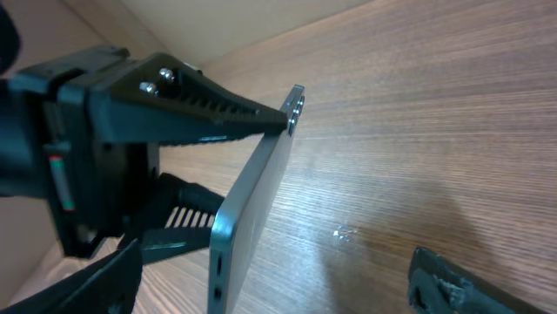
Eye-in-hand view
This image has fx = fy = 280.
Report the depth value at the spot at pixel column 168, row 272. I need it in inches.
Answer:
14.0 in, roughly.
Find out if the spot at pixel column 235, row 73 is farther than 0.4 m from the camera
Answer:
yes
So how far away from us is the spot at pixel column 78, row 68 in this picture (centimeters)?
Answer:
That's 11.0 cm.
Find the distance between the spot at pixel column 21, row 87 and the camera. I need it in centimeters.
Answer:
Approximately 9.7 cm.
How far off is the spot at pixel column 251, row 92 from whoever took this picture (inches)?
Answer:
Close to 20.5 in.
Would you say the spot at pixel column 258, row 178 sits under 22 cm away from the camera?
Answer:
yes
